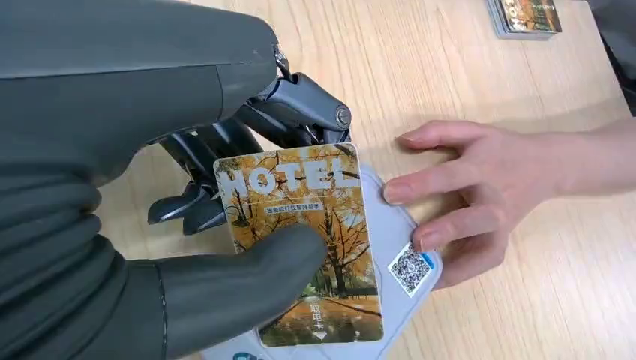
### Estimate how far from the lens the surface at (374, 58) is. Answer in centimeters.
Roughly 25 cm.

### How far is the surface at (412, 157) from where the picture was taken (centimeters)?
Estimated at 24 cm.

### Can you estimate how far the surface at (540, 127) is from the surface at (421, 139) (centimeters)?
17 cm or so.

### How far away does the surface at (421, 139) sit from the point where this was shot (centimeters)?
The surface at (421, 139) sits about 23 cm away.

### Ranking the surface at (540, 127) and the surface at (400, 166) by distance from the camera, which comes out farther?
The surface at (540, 127) lies farther out.

### Could you check if the surface at (436, 154) is closer to the camera than 54 cm? (Y/N)
Y

